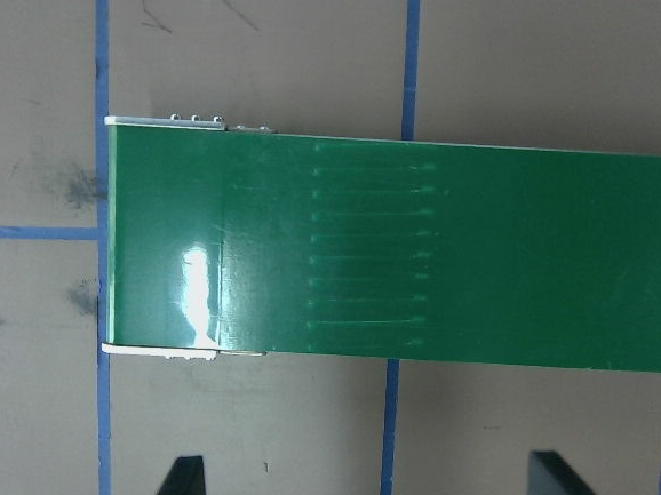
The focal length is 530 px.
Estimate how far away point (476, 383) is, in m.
0.443
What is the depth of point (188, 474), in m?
0.132
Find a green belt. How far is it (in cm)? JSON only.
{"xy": [432, 262], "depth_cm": 36.1}
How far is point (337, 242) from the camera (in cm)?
36.0
